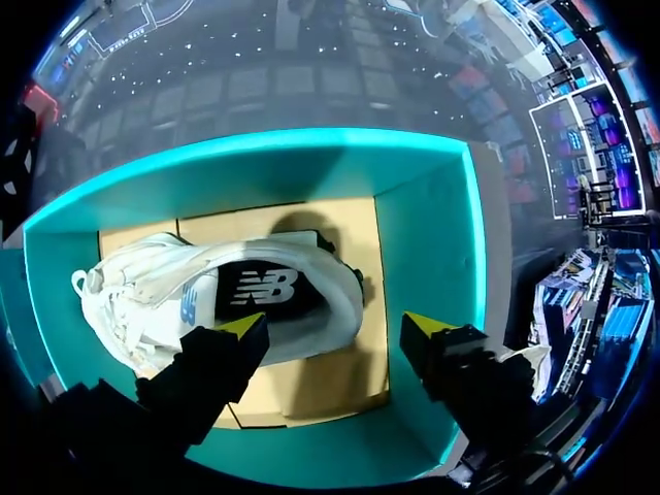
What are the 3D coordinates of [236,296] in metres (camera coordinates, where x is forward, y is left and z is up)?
(0.160, 0.079, -0.048)

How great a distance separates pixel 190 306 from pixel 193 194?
70 mm

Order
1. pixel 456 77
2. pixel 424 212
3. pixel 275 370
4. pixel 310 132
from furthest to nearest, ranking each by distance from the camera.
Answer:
pixel 456 77
pixel 275 370
pixel 424 212
pixel 310 132

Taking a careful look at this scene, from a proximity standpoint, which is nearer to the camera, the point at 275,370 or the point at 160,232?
the point at 160,232

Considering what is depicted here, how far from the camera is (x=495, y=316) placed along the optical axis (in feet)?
0.958

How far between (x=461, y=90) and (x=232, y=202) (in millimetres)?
421

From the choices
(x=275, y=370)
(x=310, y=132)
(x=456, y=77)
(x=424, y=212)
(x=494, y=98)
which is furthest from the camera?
(x=494, y=98)

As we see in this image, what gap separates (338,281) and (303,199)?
111 mm

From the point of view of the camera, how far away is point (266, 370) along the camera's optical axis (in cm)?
20.2

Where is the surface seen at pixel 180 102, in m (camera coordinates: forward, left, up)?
(0.186, 0.195, 0.171)

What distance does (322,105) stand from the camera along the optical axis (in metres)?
0.228

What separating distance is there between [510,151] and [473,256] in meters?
0.414

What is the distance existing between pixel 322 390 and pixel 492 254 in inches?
12.63

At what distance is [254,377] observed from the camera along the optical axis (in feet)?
0.651

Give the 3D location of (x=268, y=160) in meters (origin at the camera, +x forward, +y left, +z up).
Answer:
(0.091, 0.030, 0.035)

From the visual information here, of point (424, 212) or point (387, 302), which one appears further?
point (387, 302)

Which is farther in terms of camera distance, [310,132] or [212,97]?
[212,97]

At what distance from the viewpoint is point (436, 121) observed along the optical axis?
26.7 centimetres

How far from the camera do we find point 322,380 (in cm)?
21.6

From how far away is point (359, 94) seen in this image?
23.9 cm

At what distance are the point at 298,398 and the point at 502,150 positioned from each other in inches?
21.04

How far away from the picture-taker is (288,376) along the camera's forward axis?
0.207 metres

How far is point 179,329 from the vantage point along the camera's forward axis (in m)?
0.098
